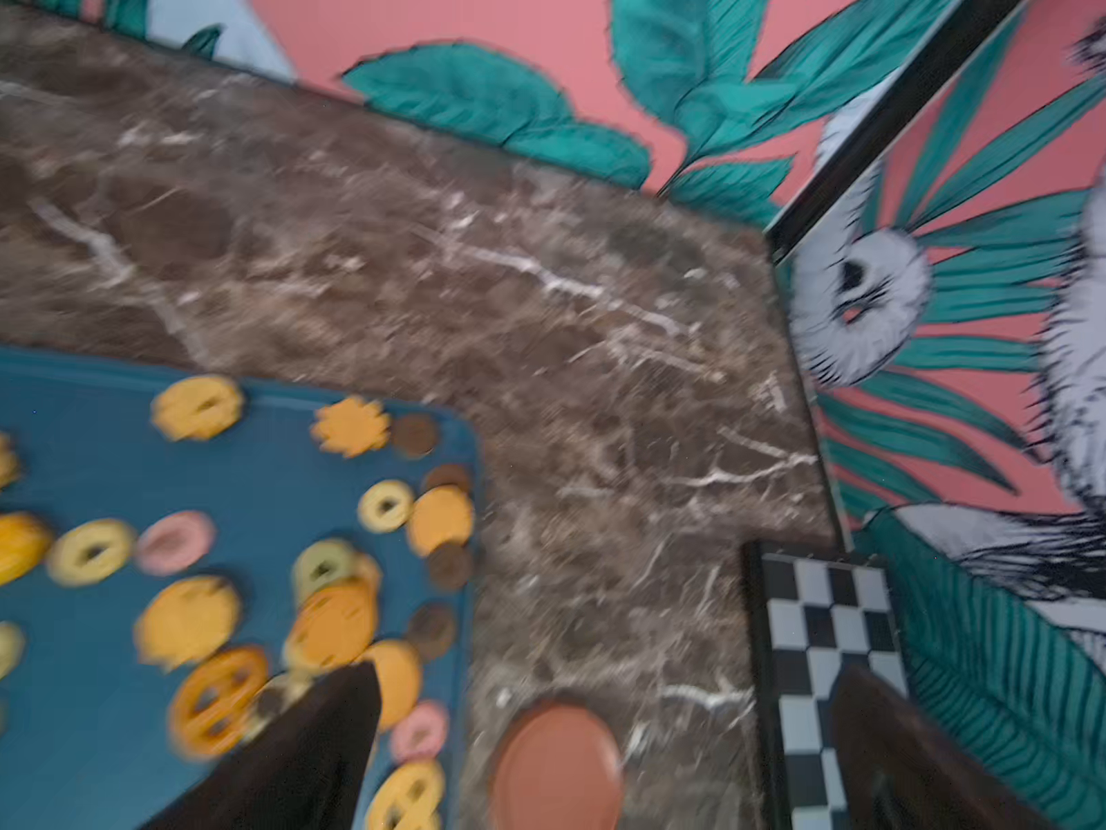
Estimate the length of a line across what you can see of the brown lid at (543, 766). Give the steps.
Real span ≈ 7.7 cm
Endpoints: (495, 766), (620, 766)
Span in pixels = 620 - 495 = 125 px
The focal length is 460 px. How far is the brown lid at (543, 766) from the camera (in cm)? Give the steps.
Distance = focal length · real span / span in pixels = 460 · 7.7 / 125 = 28.3 cm
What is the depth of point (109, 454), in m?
0.270
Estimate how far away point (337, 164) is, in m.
0.408
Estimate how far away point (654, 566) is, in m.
0.371
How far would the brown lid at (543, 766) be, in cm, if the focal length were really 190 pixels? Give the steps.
Distance = focal length · real span / span in pixels = 190 · 7.7 / 125 = 11.7 cm
